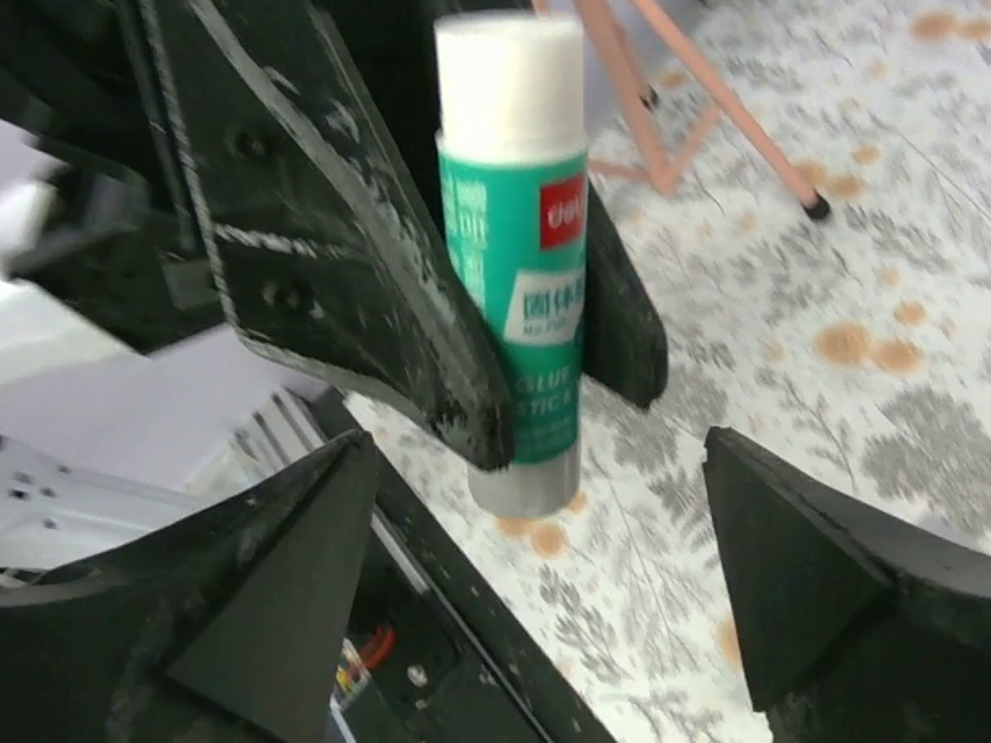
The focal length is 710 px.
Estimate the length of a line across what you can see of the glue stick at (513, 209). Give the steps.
Physical size ≈ 7.2 cm
Edges: (510, 12), (519, 516)
Apparent size = sqrt((519 - 510)^2 + (516 - 12)^2) = 504 px
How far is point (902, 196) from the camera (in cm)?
59.8
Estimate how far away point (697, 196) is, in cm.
69.6
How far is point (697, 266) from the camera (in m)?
0.655
